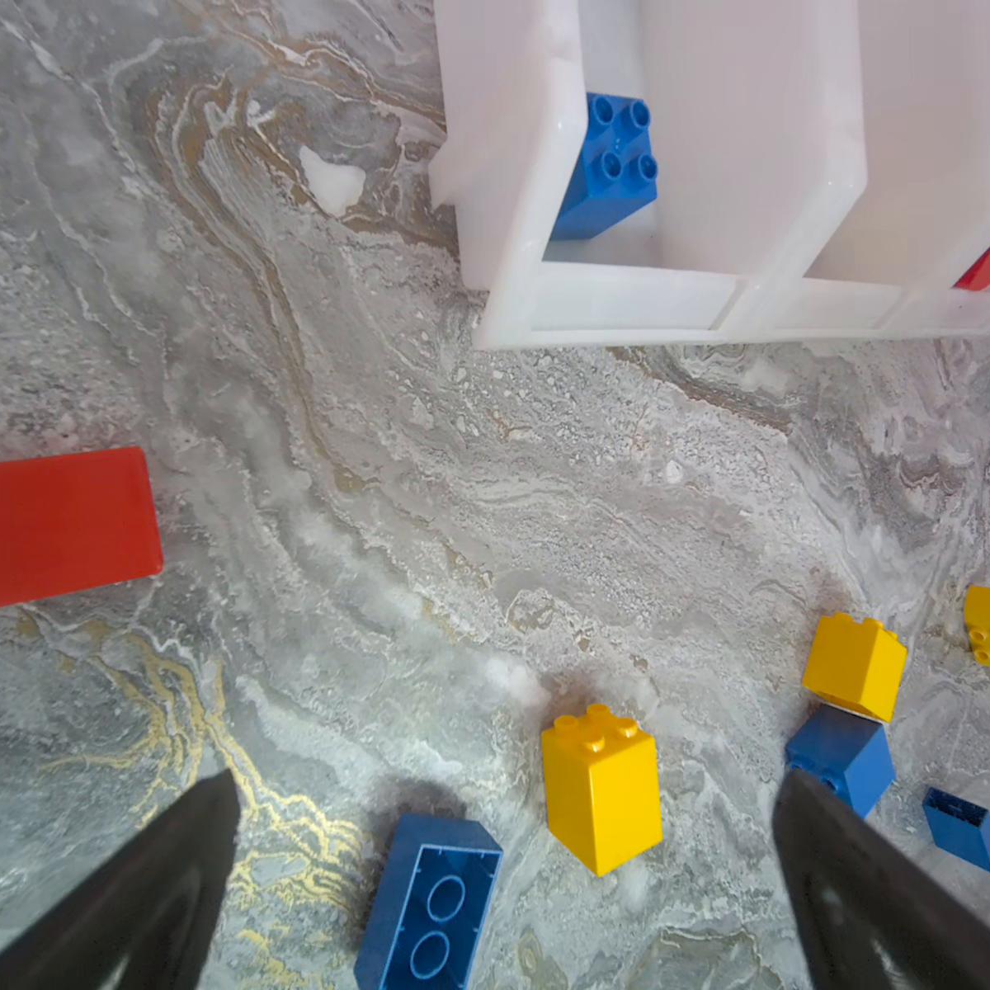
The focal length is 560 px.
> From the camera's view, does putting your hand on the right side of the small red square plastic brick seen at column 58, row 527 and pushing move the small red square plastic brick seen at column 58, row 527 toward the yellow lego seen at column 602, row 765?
No.
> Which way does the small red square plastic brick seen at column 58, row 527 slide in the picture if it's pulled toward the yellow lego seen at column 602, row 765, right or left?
Right.
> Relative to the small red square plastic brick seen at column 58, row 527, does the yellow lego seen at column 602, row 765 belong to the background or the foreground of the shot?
The background.
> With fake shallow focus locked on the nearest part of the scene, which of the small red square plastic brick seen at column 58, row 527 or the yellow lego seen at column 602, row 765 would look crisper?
The small red square plastic brick.
